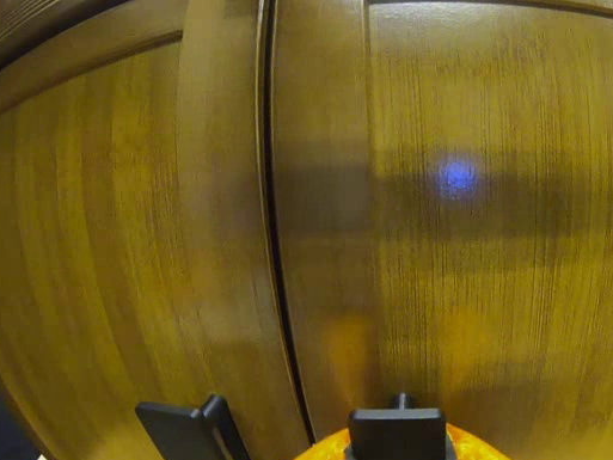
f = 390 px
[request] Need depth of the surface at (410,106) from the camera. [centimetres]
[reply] Approx. 11.1 centimetres.
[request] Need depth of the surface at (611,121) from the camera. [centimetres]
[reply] Approx. 9.3 centimetres.
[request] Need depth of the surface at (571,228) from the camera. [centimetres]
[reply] Approx. 10.5 centimetres.
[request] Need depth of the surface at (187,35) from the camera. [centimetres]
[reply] Approx. 12.5 centimetres.
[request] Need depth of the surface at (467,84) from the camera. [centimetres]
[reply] Approx. 10.5 centimetres.
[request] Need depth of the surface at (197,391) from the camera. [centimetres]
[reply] Approx. 15.4 centimetres.
